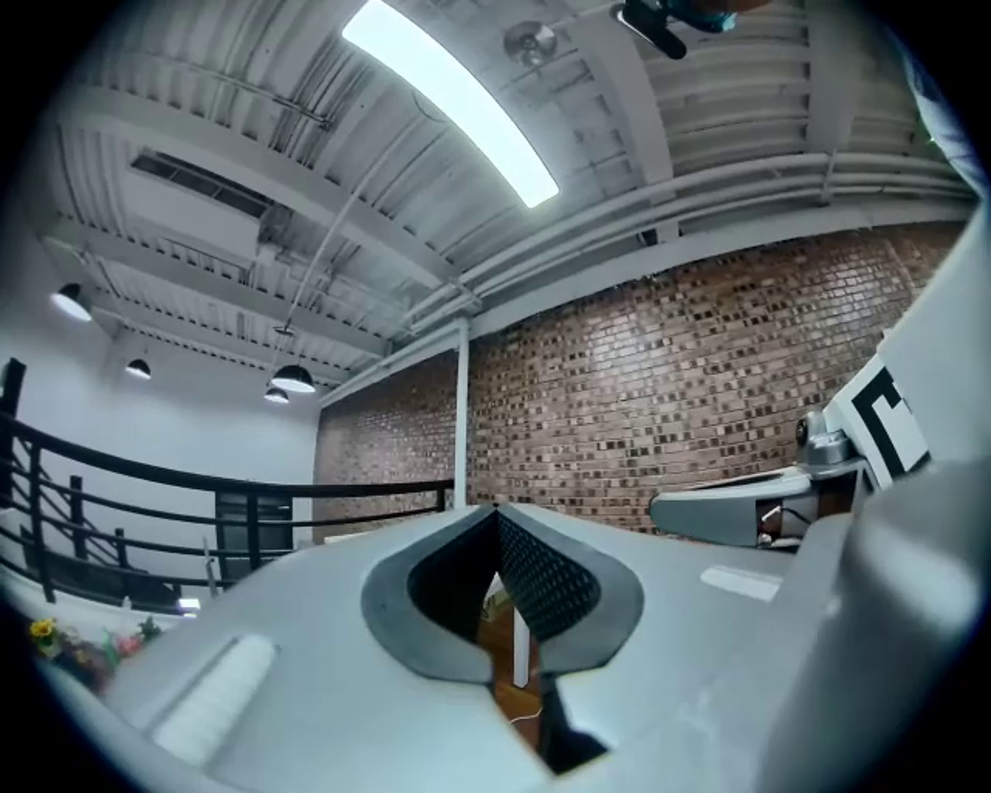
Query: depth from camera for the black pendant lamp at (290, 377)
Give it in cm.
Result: 198.8
